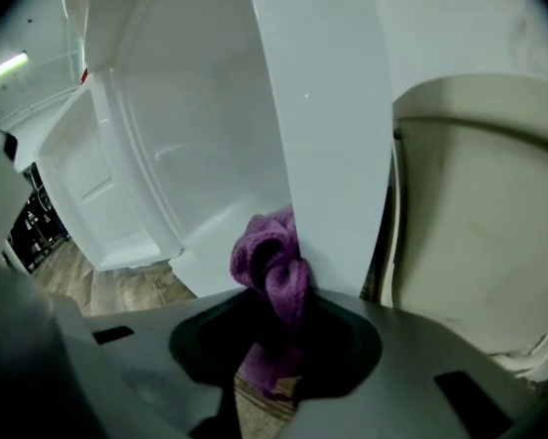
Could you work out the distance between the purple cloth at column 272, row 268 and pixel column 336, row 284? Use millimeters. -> Straight line: 41 millimetres.
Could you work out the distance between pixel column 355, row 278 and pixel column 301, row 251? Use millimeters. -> Straight line: 36 millimetres.
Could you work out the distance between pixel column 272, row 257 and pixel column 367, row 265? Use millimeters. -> Straight line: 55 millimetres.
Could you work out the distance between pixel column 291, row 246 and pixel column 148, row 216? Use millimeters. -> Straight line: 278 millimetres.
